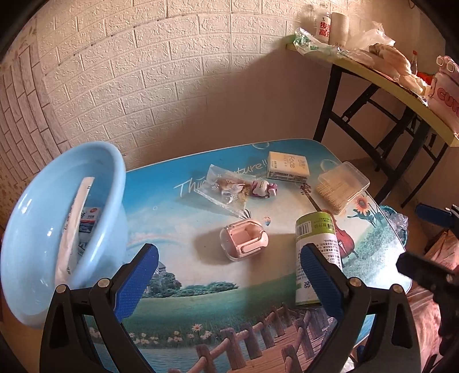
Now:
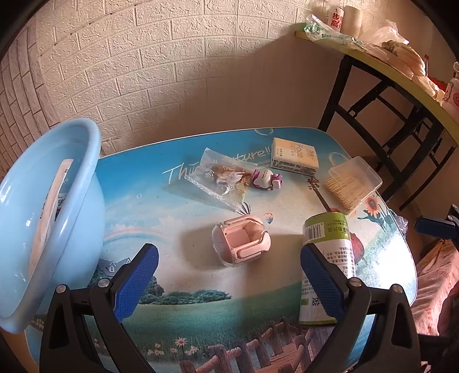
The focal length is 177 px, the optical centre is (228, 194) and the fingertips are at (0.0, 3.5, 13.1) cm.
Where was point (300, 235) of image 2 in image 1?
[294, 233]
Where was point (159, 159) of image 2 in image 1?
[169, 176]
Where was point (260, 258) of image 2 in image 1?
[261, 253]
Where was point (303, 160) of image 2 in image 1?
[296, 170]
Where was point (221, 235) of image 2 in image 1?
[227, 236]
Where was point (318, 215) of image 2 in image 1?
[306, 215]
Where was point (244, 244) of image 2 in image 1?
[246, 241]
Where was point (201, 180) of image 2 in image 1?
[208, 192]
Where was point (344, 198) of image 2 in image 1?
[334, 201]
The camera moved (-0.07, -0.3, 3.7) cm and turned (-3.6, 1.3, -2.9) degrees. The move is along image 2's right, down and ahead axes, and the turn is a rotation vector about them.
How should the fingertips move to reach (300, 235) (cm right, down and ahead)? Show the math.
Same point in image 1: (294, 233)
Lens distortion: small
Corrected for the turn = (294, 233) rotated by (3.6, -1.3, 2.9) degrees = (287, 224)
Parallax in x = 287 - 300 = -13 px
Pixels from centre = 287 - 228 = 59 px
Depth = (focal length * move right - pixels from centre * move ahead) / parallax = (177 * (-0.07) - 59 * 3.7) / (-13) = (-12.39 - 218.3) / (-13) = -230.69 / (-13) = 17.7 cm
Right of the camera ≈ 7.7 cm
Down from the camera ≈ 4.4 cm
Offset = (right, down, depth) - fingertips = (7.7, 4.4, 17.7) - (0.0, 3.5, 13.1) = (7.7, 0.9, 4.6) cm
Is that point where the fingertips would close? no
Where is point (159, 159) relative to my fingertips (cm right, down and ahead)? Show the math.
Same point in image 1: (169, 176)
Lens distortion: small
Corrected for the turn = (169, 176) rotated by (3.6, -1.3, 2.9) degrees = (165, 161)
Parallax in x = 165 - 159 = 6 px, too small to triangulate
Estimated depth ≈ 23.2 cm
Right of the camera ≈ -9.8 cm
Down from the camera ≈ -4.9 cm
Offset = (right, down, depth) - fingertips = (-9.8, -4.9, 23.2) - (0.0, 3.5, 13.1) = (-9.8, -8.4, 10.1) cm
Is that point where the fingertips would close? no
